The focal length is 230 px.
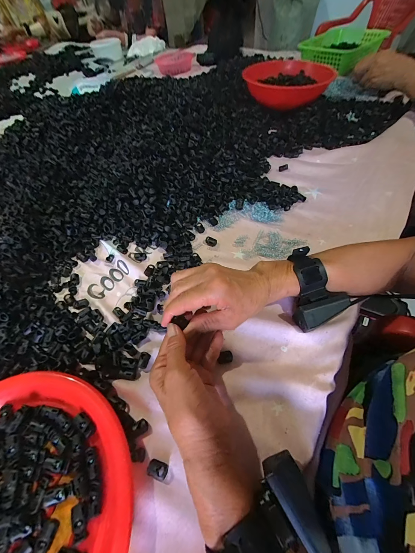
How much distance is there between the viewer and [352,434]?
9.38 inches

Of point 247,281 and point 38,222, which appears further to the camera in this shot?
point 38,222

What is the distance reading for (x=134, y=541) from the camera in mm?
212

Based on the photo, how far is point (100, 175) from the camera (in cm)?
48.3

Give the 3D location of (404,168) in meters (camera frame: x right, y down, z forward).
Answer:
(0.377, -0.207, 0.442)

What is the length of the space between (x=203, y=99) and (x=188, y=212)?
319 millimetres

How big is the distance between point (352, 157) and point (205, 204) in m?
0.34

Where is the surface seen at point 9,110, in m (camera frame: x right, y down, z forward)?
(-0.706, -0.590, 0.822)

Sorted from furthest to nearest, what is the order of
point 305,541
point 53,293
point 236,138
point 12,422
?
1. point 236,138
2. point 53,293
3. point 12,422
4. point 305,541

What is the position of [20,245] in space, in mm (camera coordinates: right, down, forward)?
(-310, -52, 384)

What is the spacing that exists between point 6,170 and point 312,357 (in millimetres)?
714

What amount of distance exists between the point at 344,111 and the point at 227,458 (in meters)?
0.79

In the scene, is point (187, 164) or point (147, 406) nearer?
point (147, 406)

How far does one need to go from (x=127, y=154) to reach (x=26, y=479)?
49.5 centimetres

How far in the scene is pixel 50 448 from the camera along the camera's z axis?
250 millimetres

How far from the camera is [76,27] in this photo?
1.48 metres

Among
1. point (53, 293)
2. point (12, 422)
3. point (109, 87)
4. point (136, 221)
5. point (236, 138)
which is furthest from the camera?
point (109, 87)

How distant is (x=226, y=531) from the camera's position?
0.17 metres

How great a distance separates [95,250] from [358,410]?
0.46 meters

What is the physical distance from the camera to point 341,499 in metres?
0.21

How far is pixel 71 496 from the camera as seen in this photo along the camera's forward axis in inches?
8.93

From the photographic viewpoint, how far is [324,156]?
0.52m

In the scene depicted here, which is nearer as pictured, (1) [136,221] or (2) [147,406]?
(2) [147,406]
